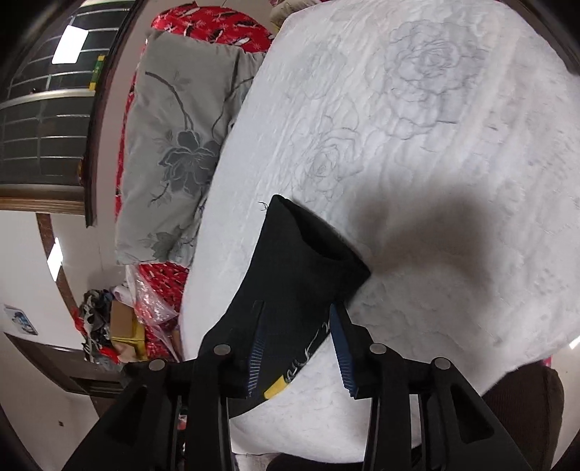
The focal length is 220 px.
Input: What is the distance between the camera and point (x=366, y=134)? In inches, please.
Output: Close to 5.4 in.
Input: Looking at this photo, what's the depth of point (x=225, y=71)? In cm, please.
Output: It's 32.4 cm away.
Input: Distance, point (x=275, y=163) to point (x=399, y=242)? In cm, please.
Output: Close to 16.9 cm.
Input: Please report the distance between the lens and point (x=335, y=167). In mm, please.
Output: About 163 mm.
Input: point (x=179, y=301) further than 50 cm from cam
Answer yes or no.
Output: Yes
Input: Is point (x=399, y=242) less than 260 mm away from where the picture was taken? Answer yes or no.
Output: Yes
